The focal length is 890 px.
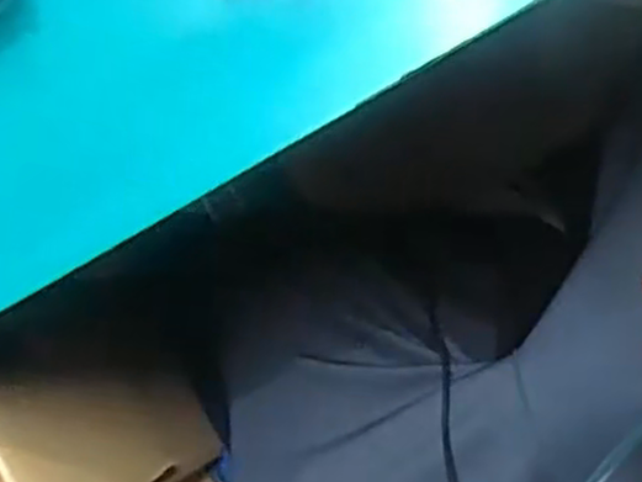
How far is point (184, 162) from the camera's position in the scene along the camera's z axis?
0.43 metres

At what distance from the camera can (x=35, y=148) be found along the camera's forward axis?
446mm

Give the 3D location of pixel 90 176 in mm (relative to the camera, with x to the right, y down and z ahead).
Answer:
(-108, -31, 438)

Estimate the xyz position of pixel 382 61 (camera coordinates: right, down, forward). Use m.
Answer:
(0.029, -0.083, 0.404)

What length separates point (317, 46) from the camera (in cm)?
41.2

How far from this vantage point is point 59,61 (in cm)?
44.4

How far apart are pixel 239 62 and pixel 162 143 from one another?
0.05 metres

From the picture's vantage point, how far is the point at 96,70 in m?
0.44

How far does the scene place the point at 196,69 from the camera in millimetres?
429

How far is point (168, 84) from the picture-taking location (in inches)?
17.03

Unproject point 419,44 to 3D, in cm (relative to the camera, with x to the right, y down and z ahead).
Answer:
(4.5, -8.9, 40.0)

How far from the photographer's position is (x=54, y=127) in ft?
1.46

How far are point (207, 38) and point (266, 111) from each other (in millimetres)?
44

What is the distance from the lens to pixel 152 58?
0.43 meters

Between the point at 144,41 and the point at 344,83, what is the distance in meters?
0.10
